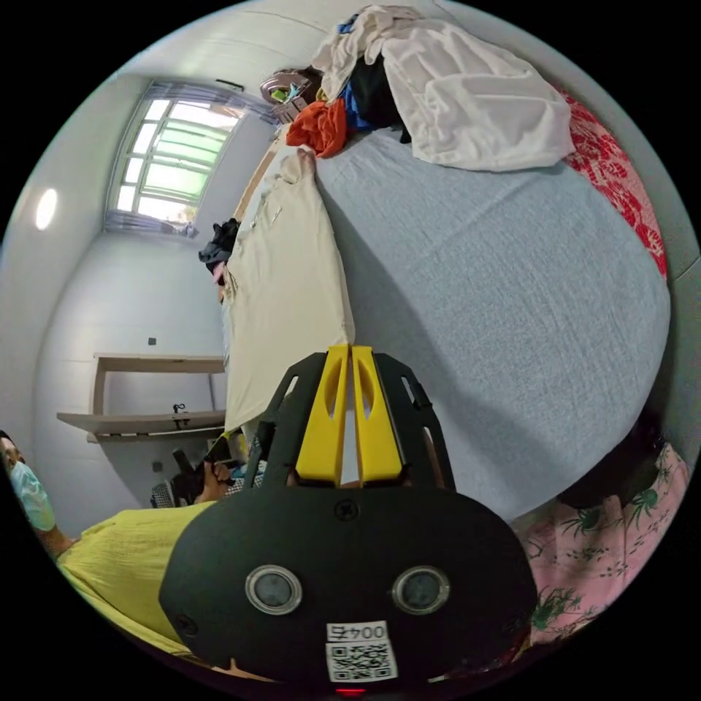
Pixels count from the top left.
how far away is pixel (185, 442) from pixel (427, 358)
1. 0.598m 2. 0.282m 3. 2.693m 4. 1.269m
3. 2.693m
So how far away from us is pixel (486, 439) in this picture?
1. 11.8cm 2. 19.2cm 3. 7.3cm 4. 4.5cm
2. 19.2cm
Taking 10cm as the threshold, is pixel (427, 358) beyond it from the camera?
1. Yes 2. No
1. Yes
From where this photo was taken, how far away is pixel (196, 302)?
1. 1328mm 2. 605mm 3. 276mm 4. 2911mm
4. 2911mm
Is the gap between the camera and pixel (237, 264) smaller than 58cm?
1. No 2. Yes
1. No
